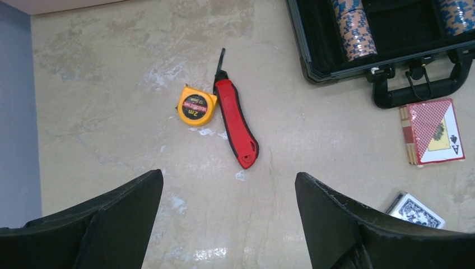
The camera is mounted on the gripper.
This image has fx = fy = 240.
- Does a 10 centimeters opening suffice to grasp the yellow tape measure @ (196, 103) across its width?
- yes
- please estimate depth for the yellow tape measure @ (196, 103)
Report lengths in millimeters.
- 374 millimeters
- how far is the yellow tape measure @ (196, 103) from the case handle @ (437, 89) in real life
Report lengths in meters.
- 0.359 meters
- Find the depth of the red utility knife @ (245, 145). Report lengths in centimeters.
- 36.4 centimeters
